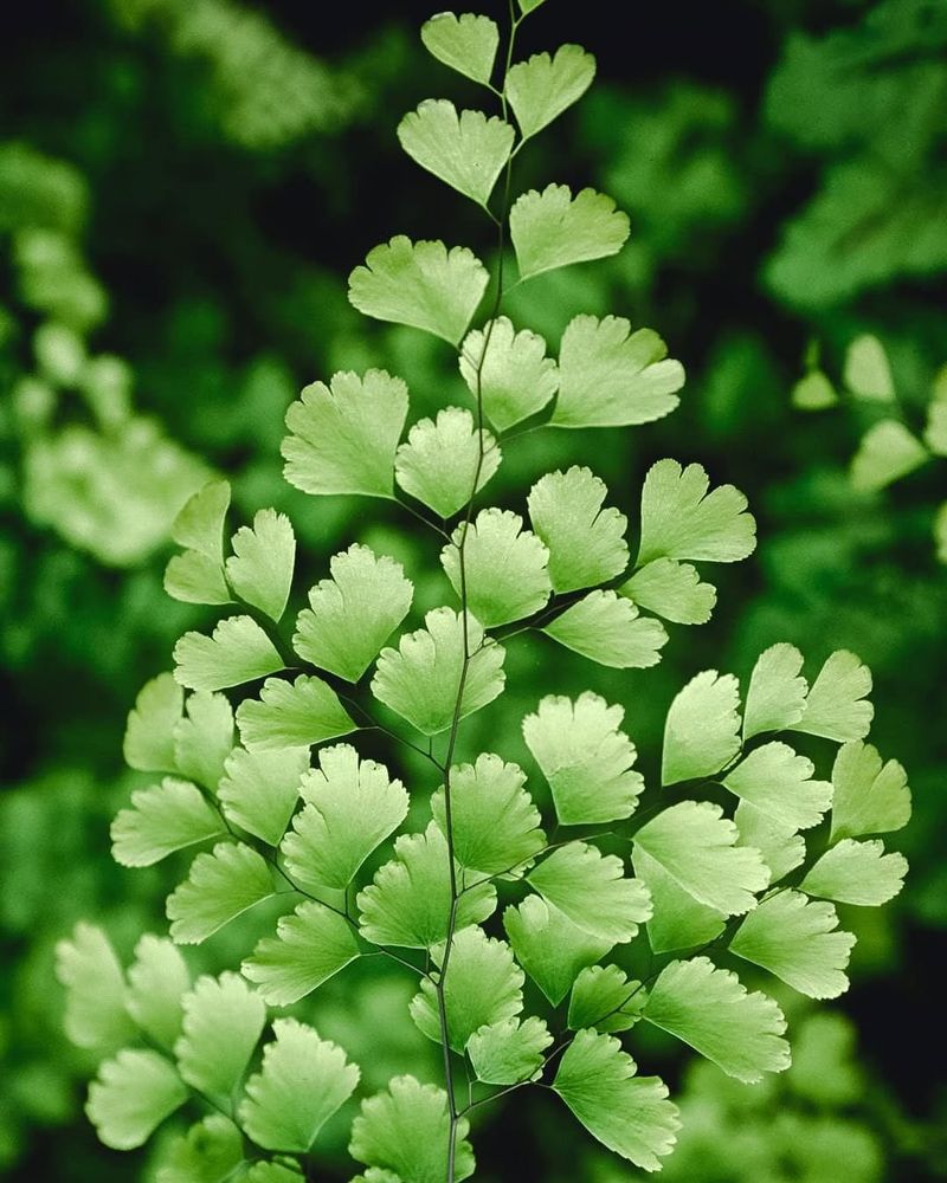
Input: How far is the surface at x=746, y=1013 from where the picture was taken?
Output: 5.6 inches
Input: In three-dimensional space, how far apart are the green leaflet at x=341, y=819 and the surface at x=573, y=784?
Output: 1.0 inches
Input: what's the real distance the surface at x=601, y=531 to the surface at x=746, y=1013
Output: 2.0 inches
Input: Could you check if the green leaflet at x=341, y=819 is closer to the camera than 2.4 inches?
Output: no
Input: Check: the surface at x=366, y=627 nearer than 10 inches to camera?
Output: yes
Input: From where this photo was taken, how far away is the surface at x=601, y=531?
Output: 5.6 inches
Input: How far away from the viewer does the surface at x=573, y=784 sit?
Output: 5.7 inches
